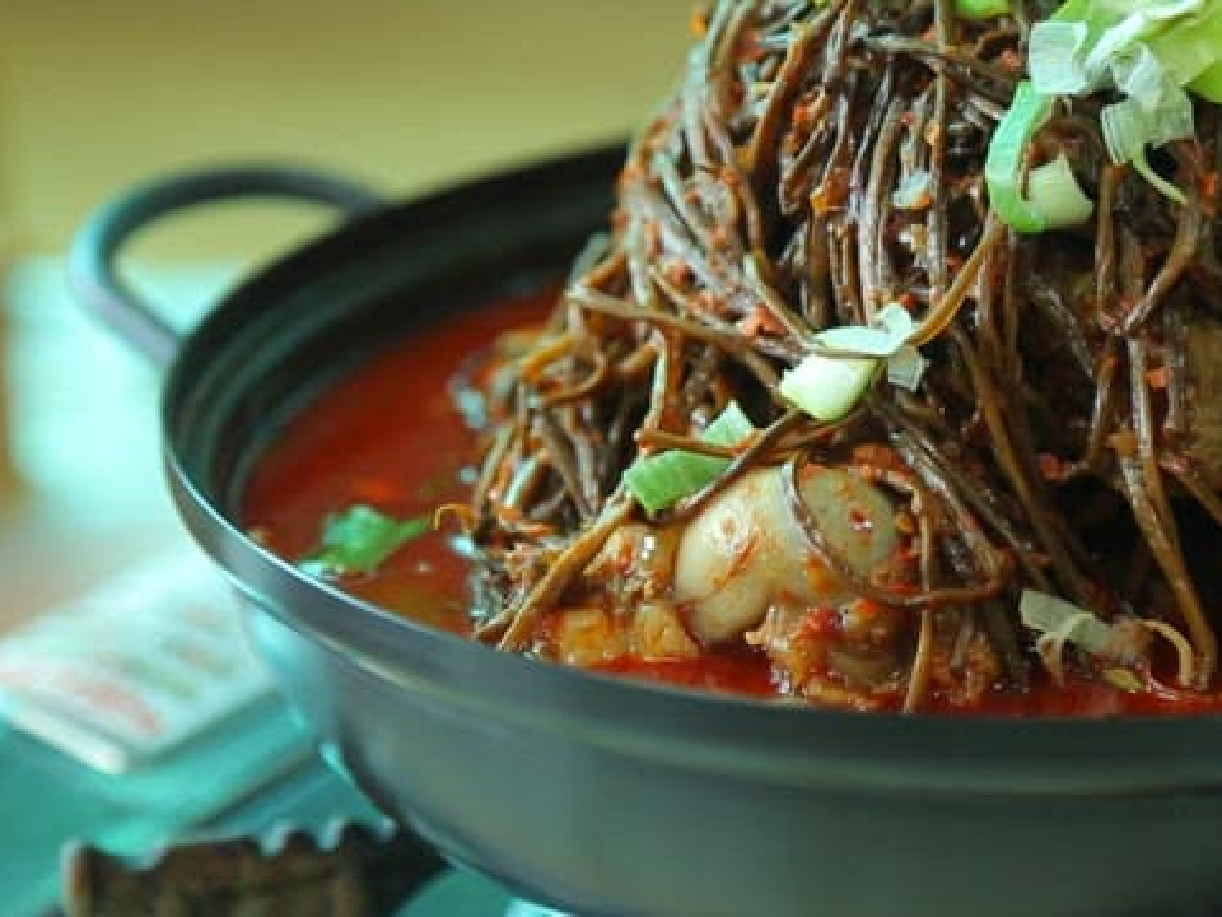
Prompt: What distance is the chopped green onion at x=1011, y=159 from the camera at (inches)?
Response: The chopped green onion at x=1011, y=159 sits about 25.8 in away.

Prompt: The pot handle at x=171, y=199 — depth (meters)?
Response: About 0.829 m from the camera.

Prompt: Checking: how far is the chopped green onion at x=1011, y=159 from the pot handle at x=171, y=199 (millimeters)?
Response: About 252 mm, straight-line.

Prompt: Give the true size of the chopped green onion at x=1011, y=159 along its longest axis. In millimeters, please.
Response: That's around 29 mm.

